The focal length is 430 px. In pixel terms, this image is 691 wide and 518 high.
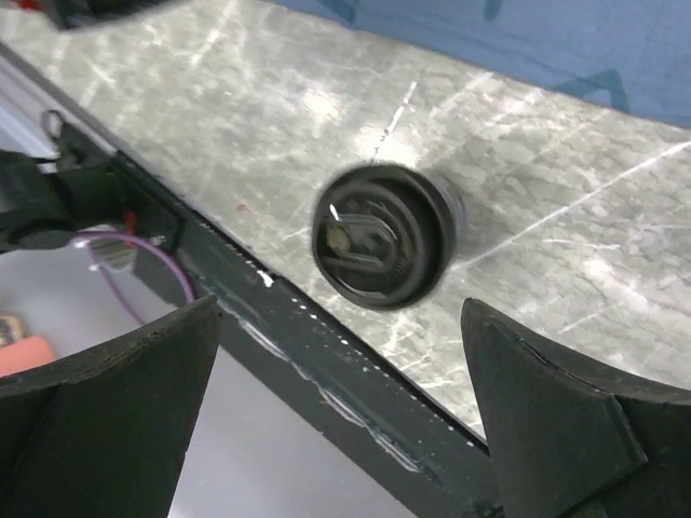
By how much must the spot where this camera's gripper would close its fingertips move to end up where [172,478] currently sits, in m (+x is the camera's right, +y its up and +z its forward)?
(-0.044, -0.041, -0.036)

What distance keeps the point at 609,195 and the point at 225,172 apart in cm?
32.2

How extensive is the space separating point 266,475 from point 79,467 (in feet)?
1.631

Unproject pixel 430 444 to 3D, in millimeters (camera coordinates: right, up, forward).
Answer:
(70, -173, 390)

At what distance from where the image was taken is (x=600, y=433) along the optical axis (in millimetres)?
66

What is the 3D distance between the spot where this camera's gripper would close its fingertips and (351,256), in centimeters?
9.2

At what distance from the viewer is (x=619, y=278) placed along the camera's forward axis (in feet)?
0.925

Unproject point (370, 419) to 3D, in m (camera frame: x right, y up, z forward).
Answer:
(0.016, -0.158, 0.412)

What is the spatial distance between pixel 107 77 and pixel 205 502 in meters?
0.562

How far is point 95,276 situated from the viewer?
1.804 feet

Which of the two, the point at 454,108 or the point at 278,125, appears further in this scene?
the point at 278,125

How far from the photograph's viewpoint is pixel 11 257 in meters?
0.637

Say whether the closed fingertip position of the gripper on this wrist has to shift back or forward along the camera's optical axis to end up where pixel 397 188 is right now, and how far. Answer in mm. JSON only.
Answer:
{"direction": "forward", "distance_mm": 74}

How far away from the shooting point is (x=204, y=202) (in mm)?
432

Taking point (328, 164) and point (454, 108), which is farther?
point (328, 164)

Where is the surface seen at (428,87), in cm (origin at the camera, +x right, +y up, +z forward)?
(5.3, 12.0, 30.1)

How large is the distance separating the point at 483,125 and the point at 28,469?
294mm

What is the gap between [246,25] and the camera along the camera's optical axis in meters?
0.351

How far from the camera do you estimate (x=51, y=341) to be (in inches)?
25.89

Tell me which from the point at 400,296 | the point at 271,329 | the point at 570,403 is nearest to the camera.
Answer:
the point at 570,403

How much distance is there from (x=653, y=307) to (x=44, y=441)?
1.065 feet

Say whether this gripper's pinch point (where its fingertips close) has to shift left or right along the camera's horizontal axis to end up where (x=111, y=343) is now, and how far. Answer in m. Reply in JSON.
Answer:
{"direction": "left", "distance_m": 0.053}

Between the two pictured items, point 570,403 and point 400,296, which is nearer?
point 570,403

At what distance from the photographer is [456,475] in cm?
38.6

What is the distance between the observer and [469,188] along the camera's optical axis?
309mm

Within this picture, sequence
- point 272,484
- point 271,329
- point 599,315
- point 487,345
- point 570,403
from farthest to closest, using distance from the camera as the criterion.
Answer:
point 272,484, point 271,329, point 599,315, point 487,345, point 570,403
